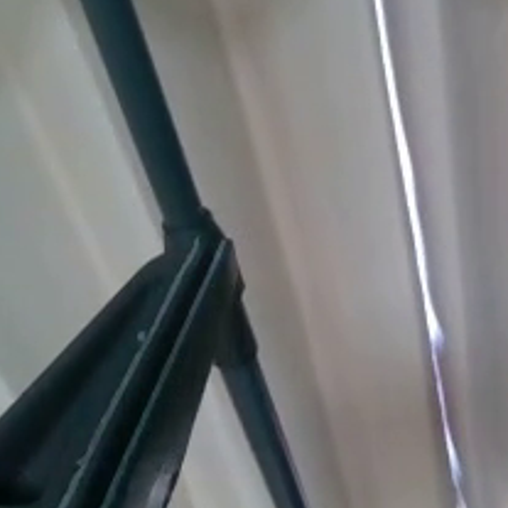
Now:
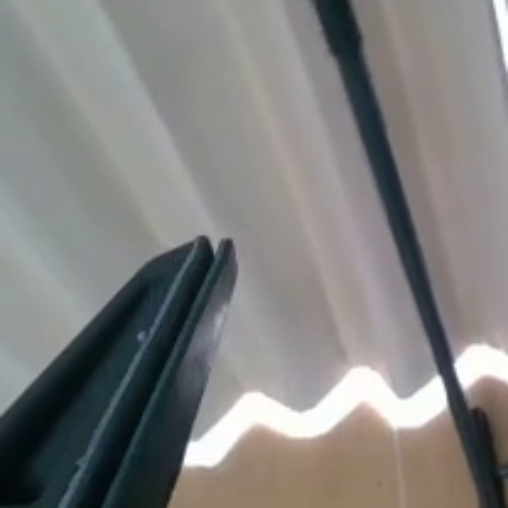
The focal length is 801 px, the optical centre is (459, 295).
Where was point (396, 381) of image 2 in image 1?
out of view
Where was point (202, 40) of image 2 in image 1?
[43, 264]
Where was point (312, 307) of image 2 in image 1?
out of view
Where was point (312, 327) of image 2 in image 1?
out of view
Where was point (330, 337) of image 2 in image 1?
out of view
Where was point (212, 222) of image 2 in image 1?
hidden
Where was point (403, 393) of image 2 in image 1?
out of view
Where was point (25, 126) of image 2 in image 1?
out of view
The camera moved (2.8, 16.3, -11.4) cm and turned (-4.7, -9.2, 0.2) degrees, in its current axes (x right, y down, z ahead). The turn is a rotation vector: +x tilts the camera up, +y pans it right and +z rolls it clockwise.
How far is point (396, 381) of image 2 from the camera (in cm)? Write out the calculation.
Match in image 1: out of view, so can't triangulate
Depth by eye ≈ 112.4 cm
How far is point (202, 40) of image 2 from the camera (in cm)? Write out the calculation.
Match in image 1: (43, 264)
Lens distortion: small
Without the rotation = (43, 264) rotated by (4.7, 9.2, -0.2) degrees = (193, 203)
Shift in y = 203 - 40 = 163 px
Pixels from centre = 203 - 295 = -92 px
Depth = (focal length · move down - pixels from centre · move ahead) / shift = (801 · 16.3 - (-92) · (-11.4)) / 163 = (13056.3 - 1048.8) / 163 = 12007.5 / 163 = 73.7 cm
